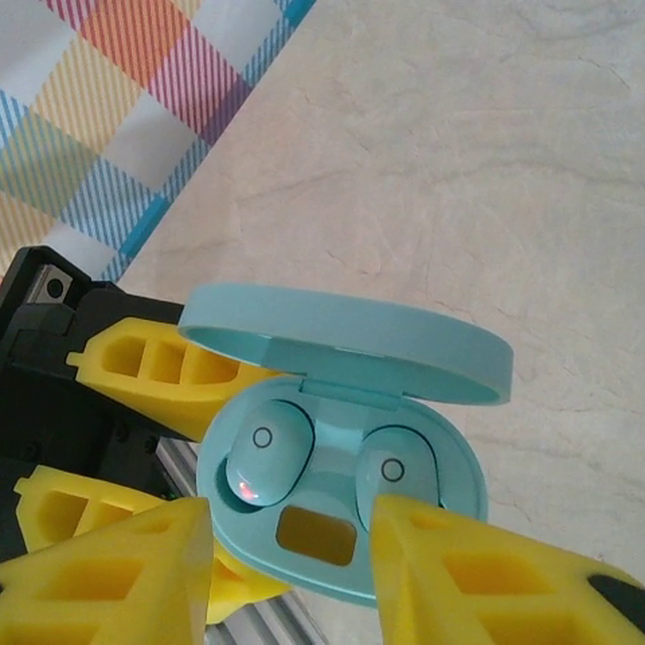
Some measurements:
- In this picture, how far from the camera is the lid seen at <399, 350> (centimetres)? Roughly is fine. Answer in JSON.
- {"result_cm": 7}
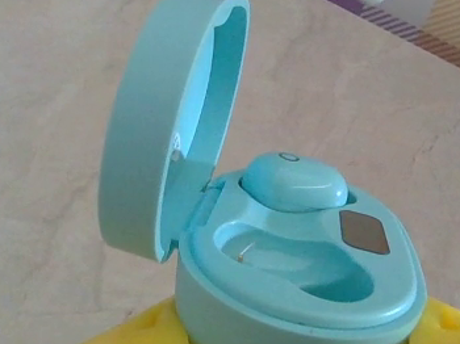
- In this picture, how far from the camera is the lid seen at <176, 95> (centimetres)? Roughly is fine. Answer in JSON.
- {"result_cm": 7}
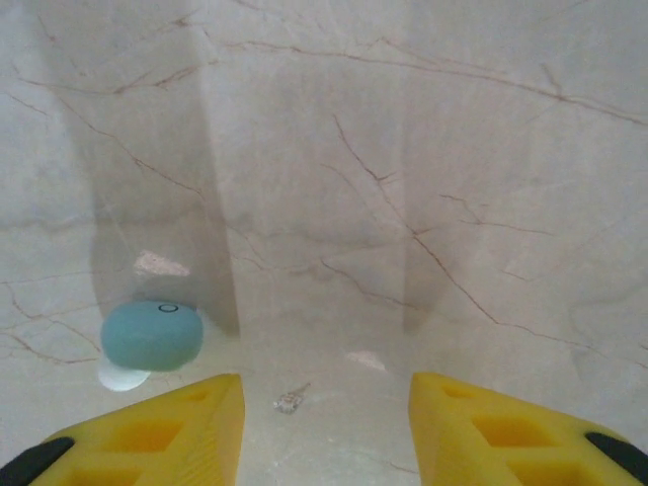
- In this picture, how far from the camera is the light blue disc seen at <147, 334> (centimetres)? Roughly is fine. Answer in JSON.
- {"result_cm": 9}
